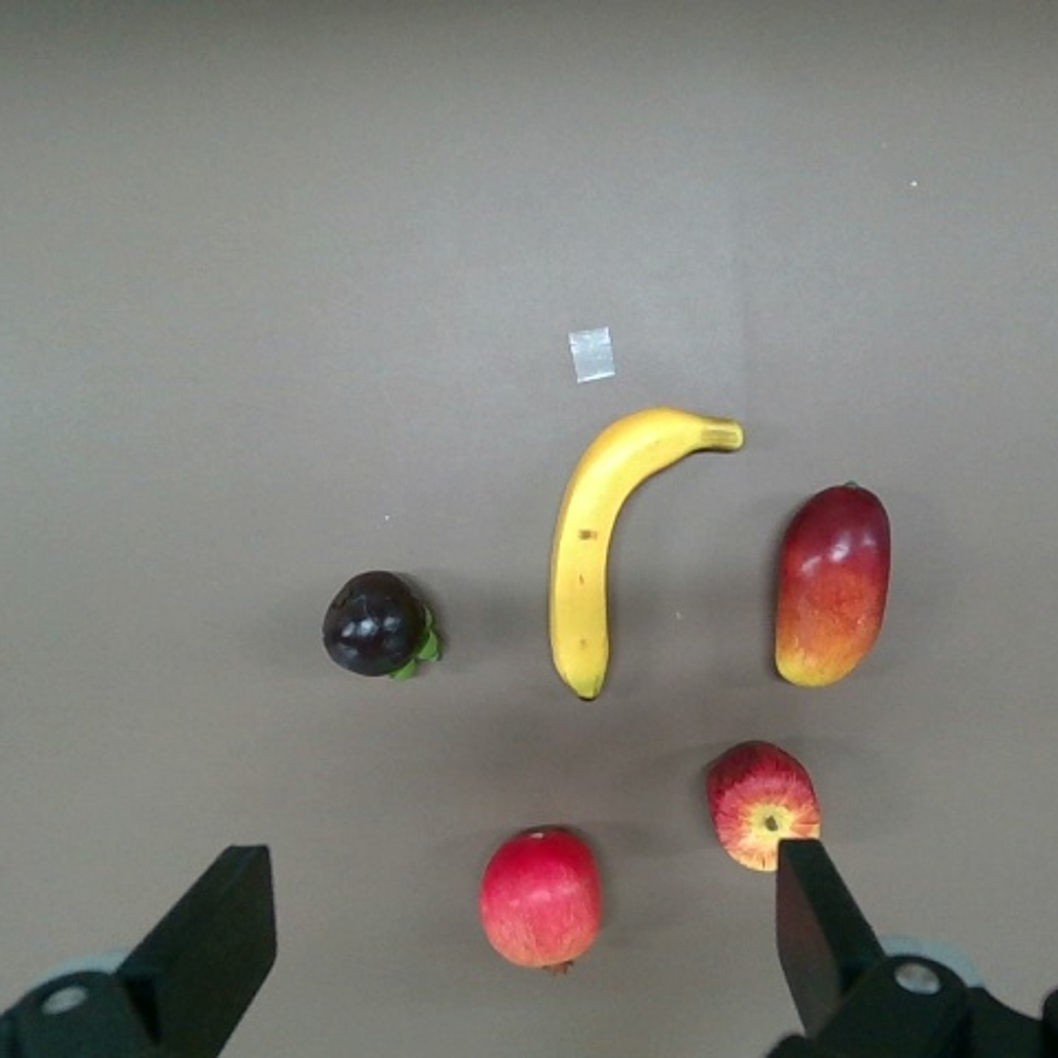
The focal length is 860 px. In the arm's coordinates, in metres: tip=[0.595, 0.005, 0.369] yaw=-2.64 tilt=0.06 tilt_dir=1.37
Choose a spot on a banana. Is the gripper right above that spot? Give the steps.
Banana: pixel (583, 545)
Going straight down, the gripper lands at: (588, 569)
Offset right in the image ≈ -0.003 m
Offset up in the image ≈ 0.014 m
Image right, in the arm's axes = (cos(yaw), sin(yaw)) = (cos(-2.64), sin(-2.64)) = (-0.877, -0.481)
Image up, in the arm's axes = (-sin(yaw), cos(yaw)) = (0.481, -0.877)
Move = offset right × image right + offset up × image up = -0.003 × (-0.877, -0.481) + 0.014 × (0.481, -0.877) = (0.009, -0.011) m
Target = tip + move = (0.595, 0.005) + (0.009, -0.011) = (0.604, -0.006) m
Length of the move = √(0.009² + (-0.011)²) = 0.014 m
Lined up (within 0.02 m)? 0.014 < 0.02, so yes
